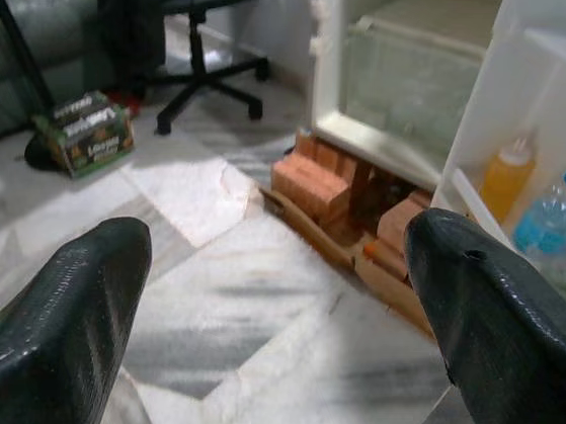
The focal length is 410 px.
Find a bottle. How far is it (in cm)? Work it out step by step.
Pixel: (510, 167)
Edges: (488, 208), (530, 132)
Size in pixels = sqrt((530 - 488)**2 + (208 - 132)**2) = 87 px
Physical size ~ 11.4 cm
Distance from the camera = focal length * physical size / size in pixels = 410 * 11.4 / 87 = 53.7 cm
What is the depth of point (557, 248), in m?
0.476
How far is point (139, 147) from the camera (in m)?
1.344
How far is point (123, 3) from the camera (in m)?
1.067
